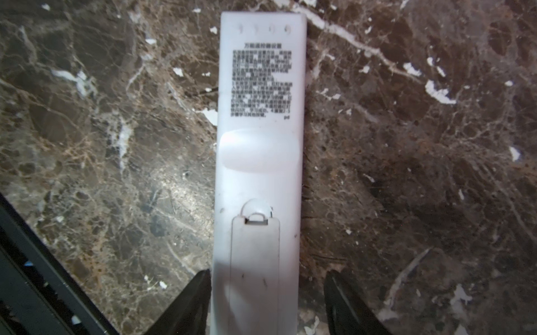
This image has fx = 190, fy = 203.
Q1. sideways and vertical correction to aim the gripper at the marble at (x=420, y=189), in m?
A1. 0.098 right; 0.026 up

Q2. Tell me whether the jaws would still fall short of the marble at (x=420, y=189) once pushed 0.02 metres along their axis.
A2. yes

